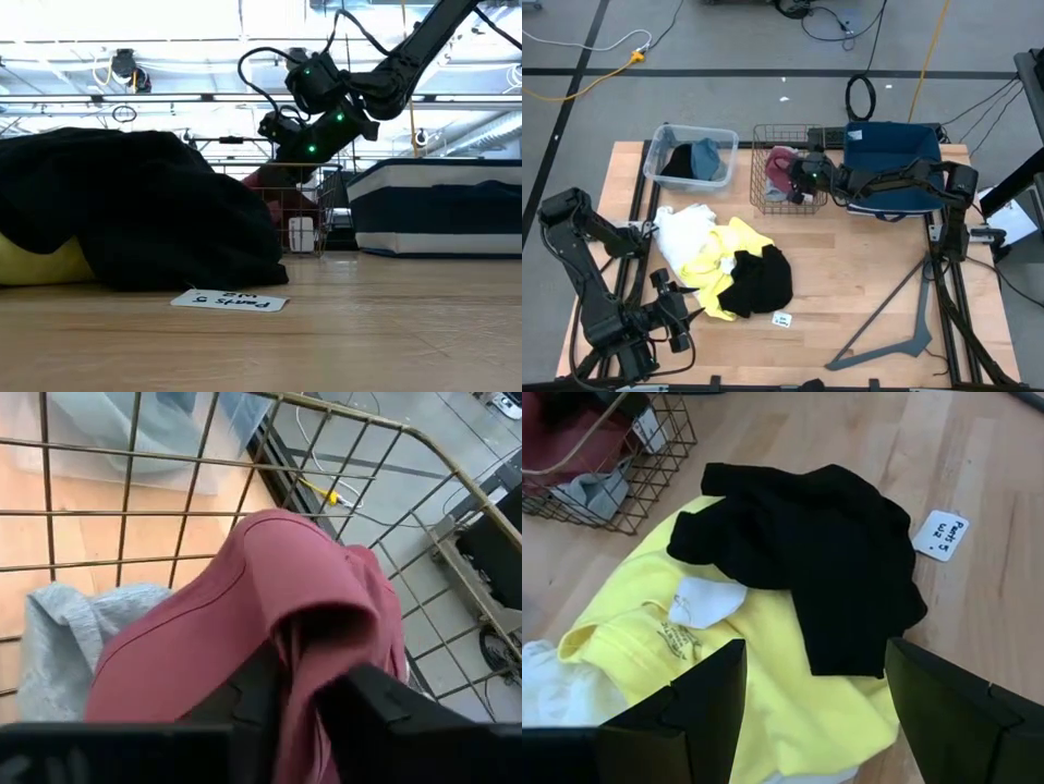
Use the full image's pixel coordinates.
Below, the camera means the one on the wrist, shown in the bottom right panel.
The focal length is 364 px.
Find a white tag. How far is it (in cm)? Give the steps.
Position in the image: (942, 535)
Endpoints: (922, 524), (957, 545)
Apparent size = sqrt((957 - 922)**2 + (545 - 524)**2) = 41 px
Real size ~ 3.6 cm
Distance from the camera = focal length * real size / apparent size = 364 * 3.6 / 41 = 32.0 cm
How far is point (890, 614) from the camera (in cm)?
21.8
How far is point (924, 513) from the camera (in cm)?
33.5
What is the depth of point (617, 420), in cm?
38.6
